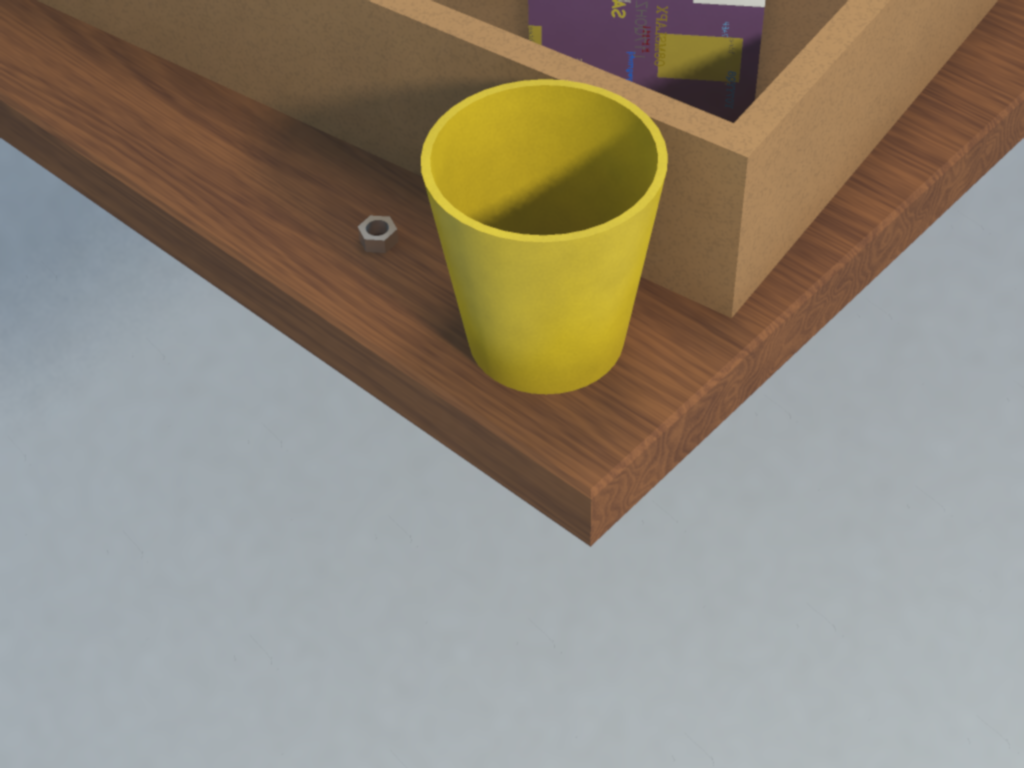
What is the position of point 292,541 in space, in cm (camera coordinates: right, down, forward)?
(-18.3, 13.1, 144.9)

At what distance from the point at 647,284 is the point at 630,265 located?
7.5 cm

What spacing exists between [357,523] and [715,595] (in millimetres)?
305

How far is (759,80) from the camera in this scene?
0.703m

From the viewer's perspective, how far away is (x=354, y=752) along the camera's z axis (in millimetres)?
1315

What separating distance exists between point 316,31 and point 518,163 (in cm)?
11.2

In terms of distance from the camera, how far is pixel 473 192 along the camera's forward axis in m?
0.591

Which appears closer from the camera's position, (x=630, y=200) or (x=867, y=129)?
(x=630, y=200)

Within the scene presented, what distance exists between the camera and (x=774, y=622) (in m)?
1.384

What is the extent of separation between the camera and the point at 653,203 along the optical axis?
1.782ft

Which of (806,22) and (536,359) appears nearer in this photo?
(536,359)

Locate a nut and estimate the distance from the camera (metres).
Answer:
(378, 227), 0.650 metres

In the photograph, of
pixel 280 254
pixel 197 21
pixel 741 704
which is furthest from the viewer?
pixel 741 704

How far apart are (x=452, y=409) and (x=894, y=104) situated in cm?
22.0

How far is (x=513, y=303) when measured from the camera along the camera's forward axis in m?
0.556

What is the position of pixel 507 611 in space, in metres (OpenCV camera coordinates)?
(-0.004, 0.183, 1.397)

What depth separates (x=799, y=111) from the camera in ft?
1.923

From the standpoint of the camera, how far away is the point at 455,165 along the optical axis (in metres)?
0.577
